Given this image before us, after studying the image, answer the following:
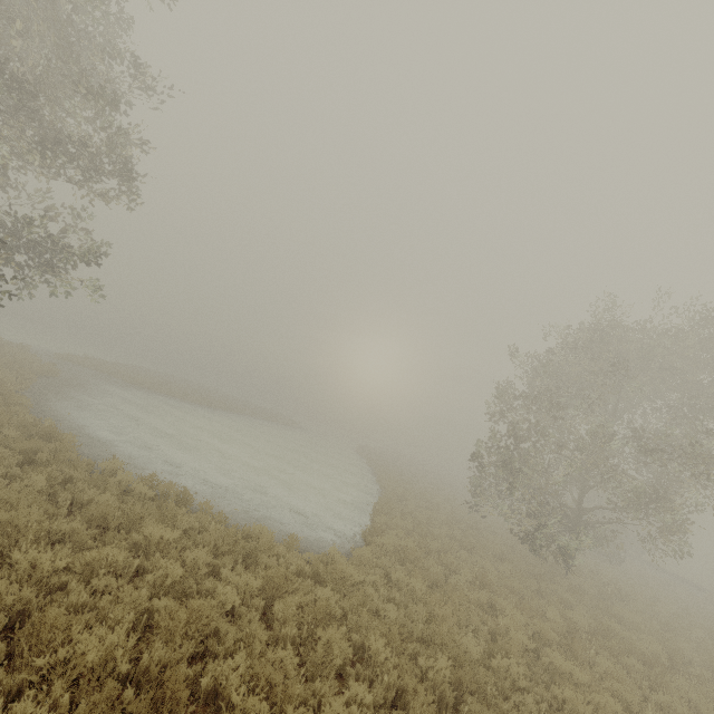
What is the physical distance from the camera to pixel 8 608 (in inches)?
178

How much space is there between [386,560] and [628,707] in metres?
5.95

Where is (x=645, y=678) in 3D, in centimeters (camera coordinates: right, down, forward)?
(741, 827, 917)

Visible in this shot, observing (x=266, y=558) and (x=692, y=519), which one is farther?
(x=692, y=519)

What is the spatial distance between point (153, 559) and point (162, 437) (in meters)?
12.3

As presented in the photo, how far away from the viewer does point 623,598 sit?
55.4ft

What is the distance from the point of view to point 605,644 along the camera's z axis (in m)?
9.86

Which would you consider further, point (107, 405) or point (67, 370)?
point (67, 370)

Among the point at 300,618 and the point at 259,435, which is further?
the point at 259,435

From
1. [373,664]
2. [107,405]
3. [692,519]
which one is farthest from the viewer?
[692,519]

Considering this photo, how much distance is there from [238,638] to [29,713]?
2.74 metres

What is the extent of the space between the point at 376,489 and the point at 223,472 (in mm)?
12275

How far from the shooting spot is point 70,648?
4082mm

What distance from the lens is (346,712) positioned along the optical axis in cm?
475

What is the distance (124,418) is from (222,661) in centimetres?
1682

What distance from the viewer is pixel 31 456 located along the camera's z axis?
9117mm

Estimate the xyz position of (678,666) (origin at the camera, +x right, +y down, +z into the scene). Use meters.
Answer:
(9.47, 9.11, 10.50)

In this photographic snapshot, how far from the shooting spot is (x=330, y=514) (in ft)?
49.6

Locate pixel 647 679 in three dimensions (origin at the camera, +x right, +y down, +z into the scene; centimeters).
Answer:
(745, 828, 916)

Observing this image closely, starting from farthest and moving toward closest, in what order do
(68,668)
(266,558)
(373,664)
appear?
1. (266,558)
2. (373,664)
3. (68,668)

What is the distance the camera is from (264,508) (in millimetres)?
12758
